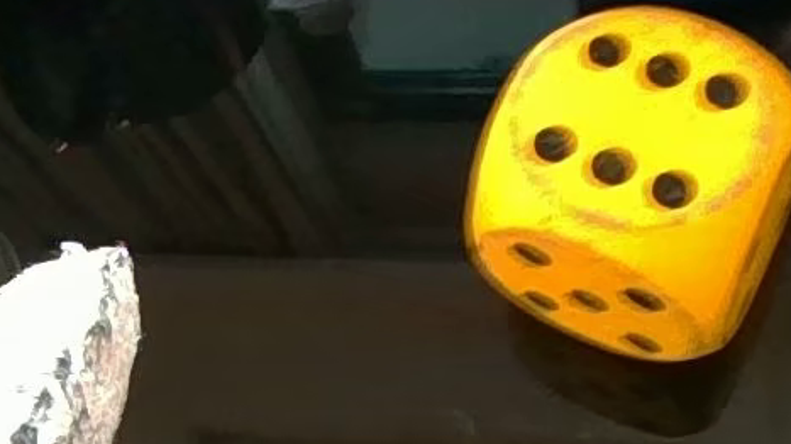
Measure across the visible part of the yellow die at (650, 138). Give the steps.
Real size ≈ 6.6 cm
Edges: (566, 333), (703, 17)
Apparent size = √((703 − 566)² + (333 − 17)²) = 344 px
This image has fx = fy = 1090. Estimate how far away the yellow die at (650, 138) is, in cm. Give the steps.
Distance = focal length × real size / apparent size = 1090 × 6.6 / 344 = 20.9 cm
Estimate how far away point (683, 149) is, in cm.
19.3
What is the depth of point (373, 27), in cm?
27.7
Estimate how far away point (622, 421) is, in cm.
22.2
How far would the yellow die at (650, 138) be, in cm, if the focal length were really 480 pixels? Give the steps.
Distance = focal length × real size / apparent size = 480 × 6.6 / 344 = 9.2 cm
